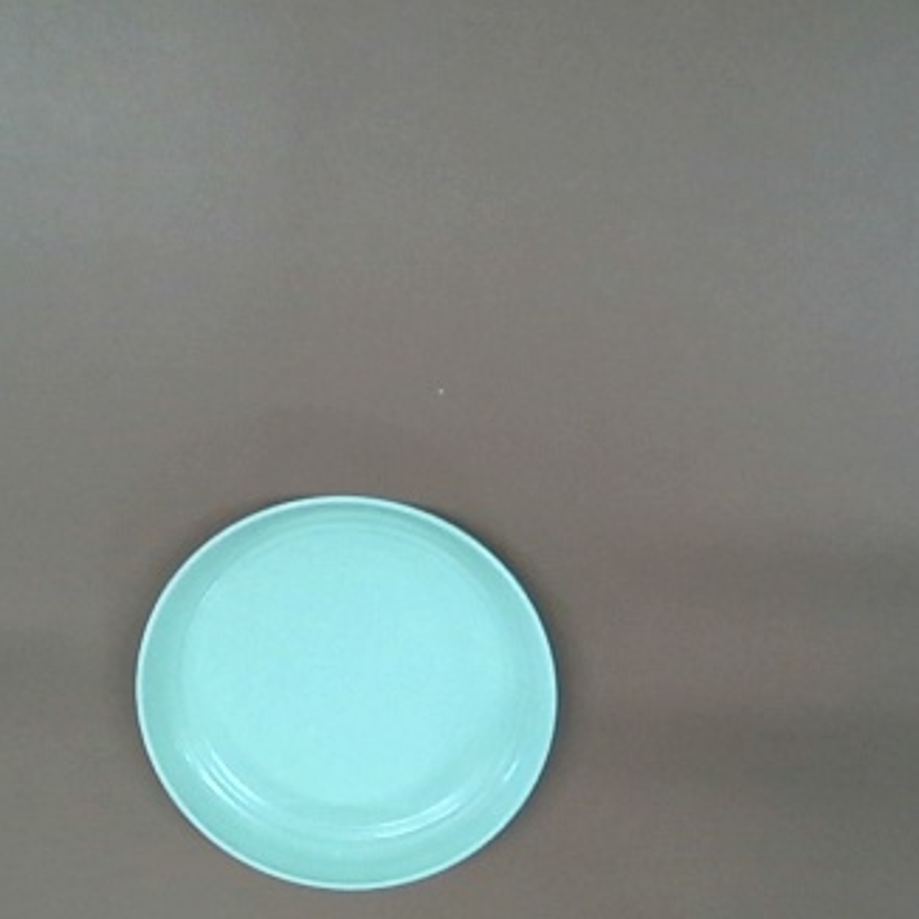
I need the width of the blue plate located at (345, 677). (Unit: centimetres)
19.6 centimetres.
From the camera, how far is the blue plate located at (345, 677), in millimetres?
536 millimetres.
